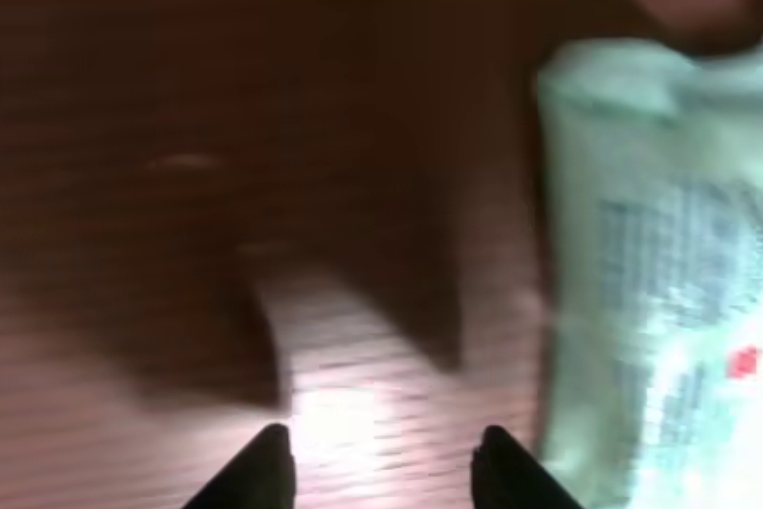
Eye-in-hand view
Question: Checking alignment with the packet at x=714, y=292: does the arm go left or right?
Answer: right

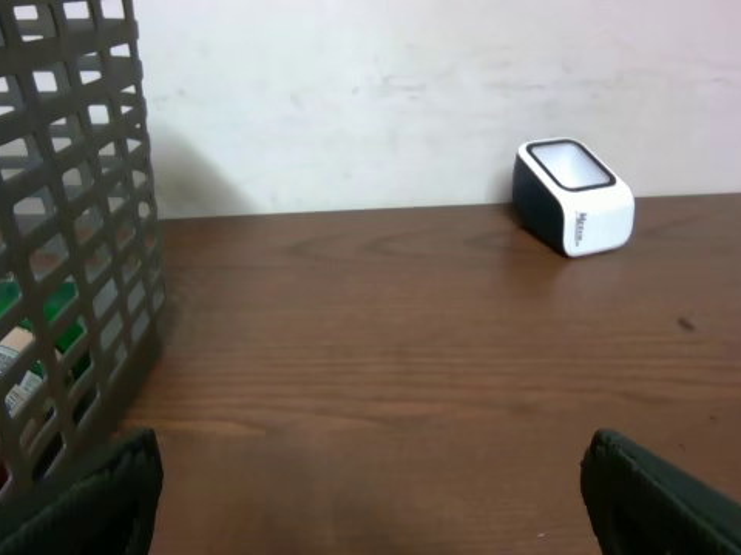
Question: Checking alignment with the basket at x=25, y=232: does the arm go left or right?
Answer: left

